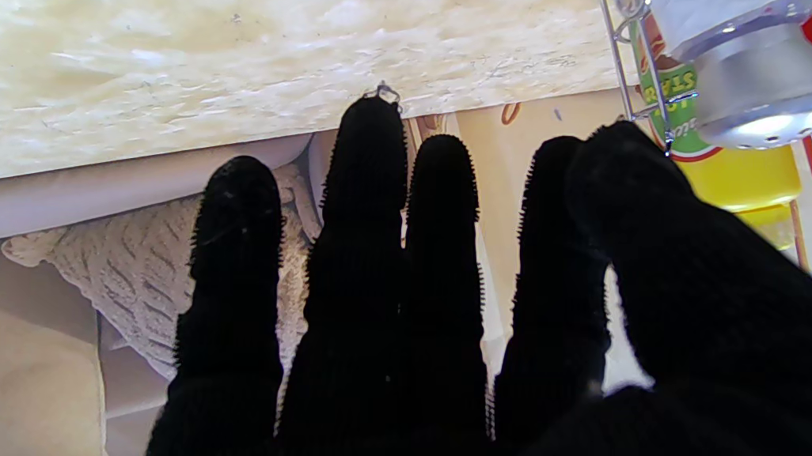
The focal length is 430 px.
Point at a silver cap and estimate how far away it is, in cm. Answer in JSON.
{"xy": [772, 92], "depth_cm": 11.5}
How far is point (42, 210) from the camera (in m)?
0.340
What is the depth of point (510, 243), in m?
0.406
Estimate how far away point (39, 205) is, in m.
0.341
